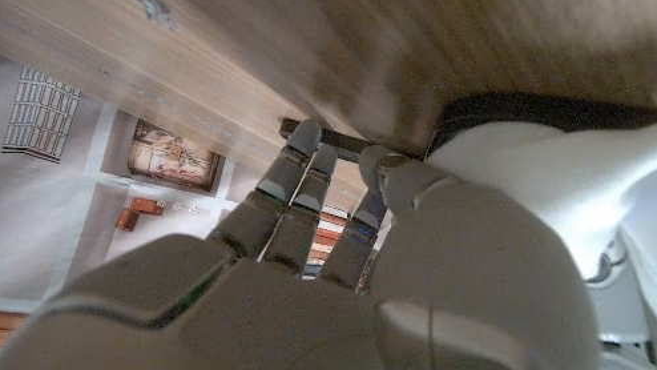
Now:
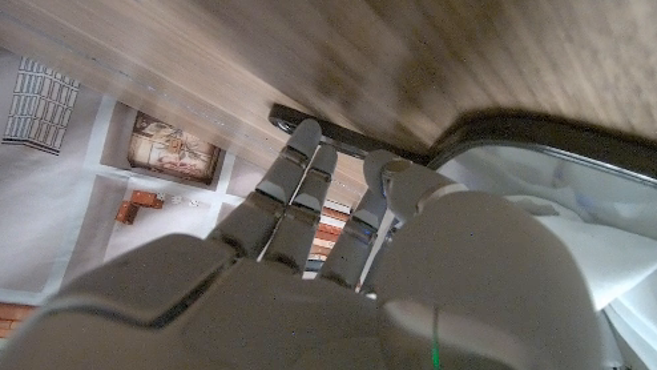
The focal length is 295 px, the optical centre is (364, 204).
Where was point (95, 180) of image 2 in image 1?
[95, 187]
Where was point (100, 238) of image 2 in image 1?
[100, 246]
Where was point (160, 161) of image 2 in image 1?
[160, 168]
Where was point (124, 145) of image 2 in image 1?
[124, 153]
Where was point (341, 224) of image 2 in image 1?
[340, 228]
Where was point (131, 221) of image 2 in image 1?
[131, 228]
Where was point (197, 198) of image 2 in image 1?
[197, 205]
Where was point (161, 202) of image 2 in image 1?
[161, 209]
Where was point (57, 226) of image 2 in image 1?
[57, 234]
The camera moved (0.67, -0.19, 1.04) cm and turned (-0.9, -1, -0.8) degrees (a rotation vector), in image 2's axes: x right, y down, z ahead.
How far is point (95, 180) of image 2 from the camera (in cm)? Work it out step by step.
Same point in image 1: (95, 187)
Lens distortion: small
Corrected for the turn = (95, 187) rotated by (0.9, 1, 0.8) degrees = (104, 179)
Disparity in x = 104 - 95 = 9 px, too small to triangulate
Estimated depth ≈ 48.5 cm
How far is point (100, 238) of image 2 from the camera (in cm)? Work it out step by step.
Same point in image 1: (100, 246)
Lens distortion: small
Corrected for the turn = (100, 246) rotated by (0.9, 1, 0.8) degrees = (109, 237)
Disparity in x = 109 - 100 = 9 px, too small to triangulate
Estimated depth ≈ 49.7 cm
